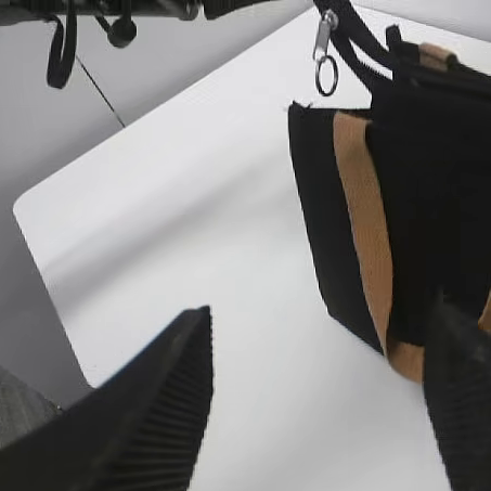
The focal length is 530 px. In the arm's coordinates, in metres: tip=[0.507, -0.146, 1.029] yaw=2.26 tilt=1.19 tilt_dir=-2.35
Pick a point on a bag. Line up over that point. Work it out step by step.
Bag: at (463, 163)
Where the gripper would land: below the image
Offset right in the image ≈ 0.058 m
Offset up in the image ≈ 0.149 m
Image right, in the arm's axes = (cos(yaw), sin(yaw)) = (cos(2.26), sin(2.26)) = (-0.636, 0.772)
Image up, in the arm's axes = (-sin(yaw), cos(yaw)) = (-0.772, -0.636)
Move = offset right * image right + offset up * image up = 0.058 * (-0.636, 0.772) + 0.149 * (-0.772, -0.636) = (-0.152, -0.050) m
Target = tip + move = (0.507, -0.146) + (-0.152, -0.050) = (0.355, -0.196) m
Length of the move = sqrt((-0.152)^2 + (-0.050)^2) = 0.160 m
Lined up already (within 0.02 m)? 0.160 >= 0.02, so no
